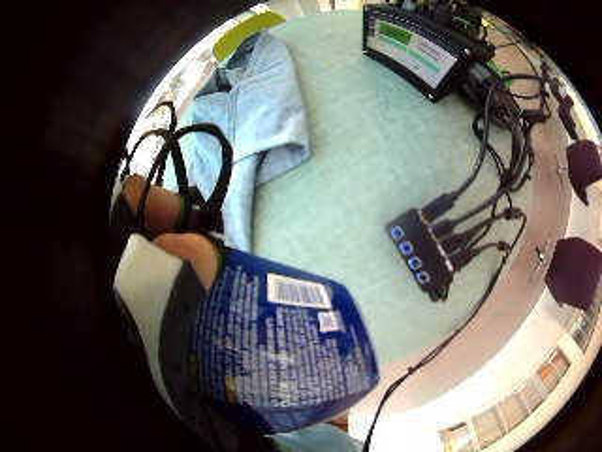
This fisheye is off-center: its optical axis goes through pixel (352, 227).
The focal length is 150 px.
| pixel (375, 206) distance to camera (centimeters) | 16.7 |
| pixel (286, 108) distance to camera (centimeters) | 12.4 |
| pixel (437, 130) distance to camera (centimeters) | 14.2 |
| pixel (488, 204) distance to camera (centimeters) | 10.9 |
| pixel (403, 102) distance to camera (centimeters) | 13.8 |
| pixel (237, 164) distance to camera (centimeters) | 14.2 |
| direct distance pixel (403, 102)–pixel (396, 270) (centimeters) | 20.8 |
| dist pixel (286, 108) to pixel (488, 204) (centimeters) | 22.9 |
